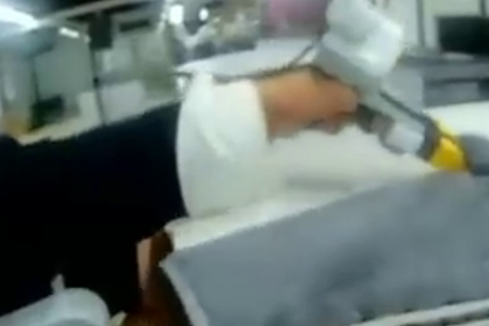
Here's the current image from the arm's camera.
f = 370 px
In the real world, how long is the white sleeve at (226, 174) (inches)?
Around 5.1 in long.
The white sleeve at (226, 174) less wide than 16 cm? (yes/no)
yes
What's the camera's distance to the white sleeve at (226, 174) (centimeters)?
35.3 cm or so.
